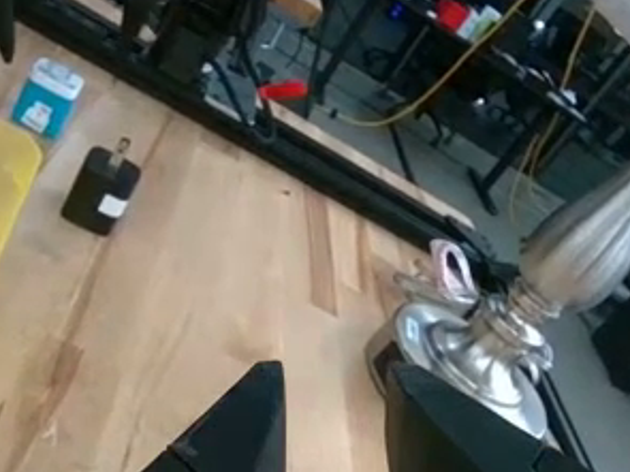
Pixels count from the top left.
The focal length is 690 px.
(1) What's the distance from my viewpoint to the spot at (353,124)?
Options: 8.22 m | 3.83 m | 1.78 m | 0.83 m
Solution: 3.83 m
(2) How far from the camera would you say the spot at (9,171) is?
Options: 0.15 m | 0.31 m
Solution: 0.31 m
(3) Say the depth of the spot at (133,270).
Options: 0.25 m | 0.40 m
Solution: 0.40 m
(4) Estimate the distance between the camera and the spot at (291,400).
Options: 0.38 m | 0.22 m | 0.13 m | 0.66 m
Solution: 0.38 m
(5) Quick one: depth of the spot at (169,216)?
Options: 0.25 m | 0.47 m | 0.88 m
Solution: 0.47 m
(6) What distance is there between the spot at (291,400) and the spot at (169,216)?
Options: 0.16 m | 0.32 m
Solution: 0.16 m
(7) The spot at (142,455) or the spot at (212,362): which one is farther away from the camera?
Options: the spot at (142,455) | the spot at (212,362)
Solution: the spot at (212,362)
